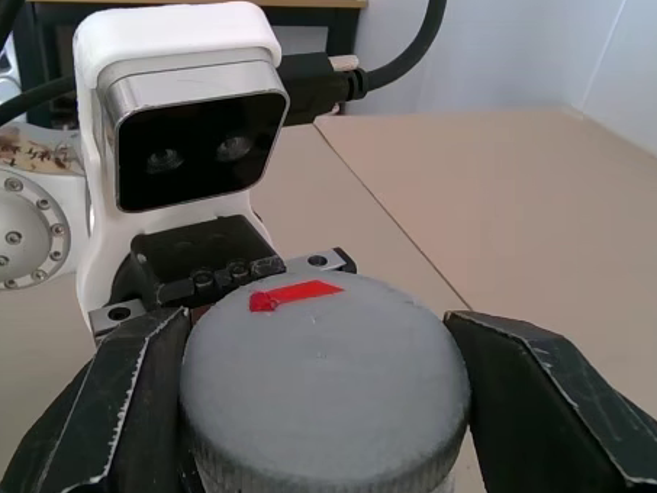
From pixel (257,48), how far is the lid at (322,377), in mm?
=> 82
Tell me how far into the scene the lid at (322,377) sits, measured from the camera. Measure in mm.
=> 90
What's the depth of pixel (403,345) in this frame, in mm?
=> 97
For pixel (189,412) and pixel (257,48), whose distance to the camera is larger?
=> pixel (257,48)
